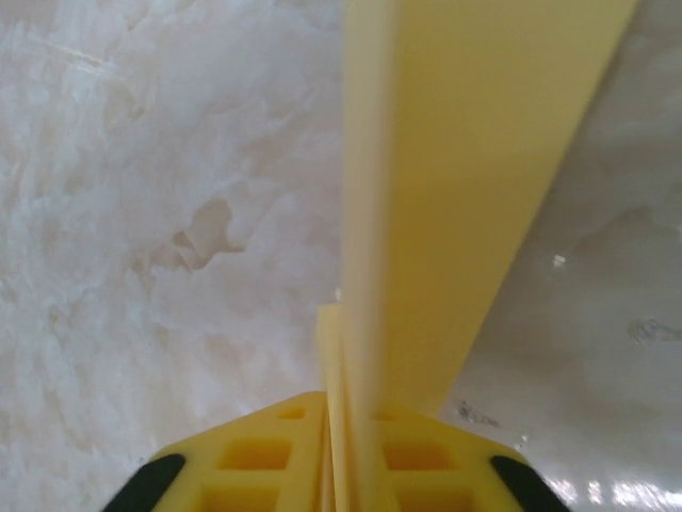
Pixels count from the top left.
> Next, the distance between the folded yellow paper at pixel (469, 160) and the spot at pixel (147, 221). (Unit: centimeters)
15.7 cm
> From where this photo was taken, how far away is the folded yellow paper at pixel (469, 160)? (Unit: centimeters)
12.0 cm
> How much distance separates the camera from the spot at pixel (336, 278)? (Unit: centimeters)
15.1 cm
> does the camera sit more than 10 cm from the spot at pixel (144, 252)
yes
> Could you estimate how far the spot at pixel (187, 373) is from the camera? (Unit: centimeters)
19.7 cm
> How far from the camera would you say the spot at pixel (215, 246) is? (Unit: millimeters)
182 mm
